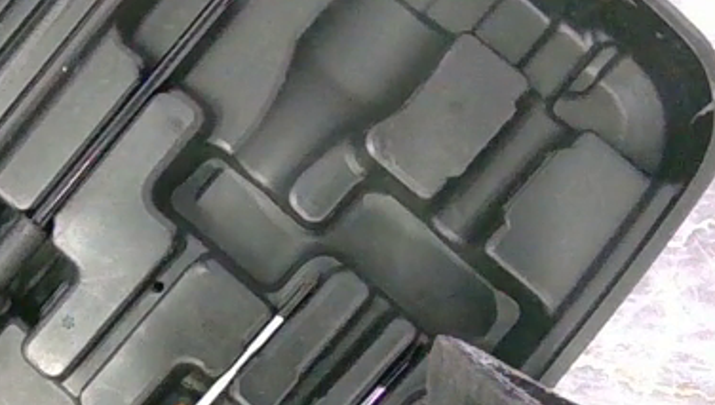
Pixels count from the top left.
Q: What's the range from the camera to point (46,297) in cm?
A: 20.5
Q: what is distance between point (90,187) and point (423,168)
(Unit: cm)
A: 8.3
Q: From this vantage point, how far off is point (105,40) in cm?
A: 20.6
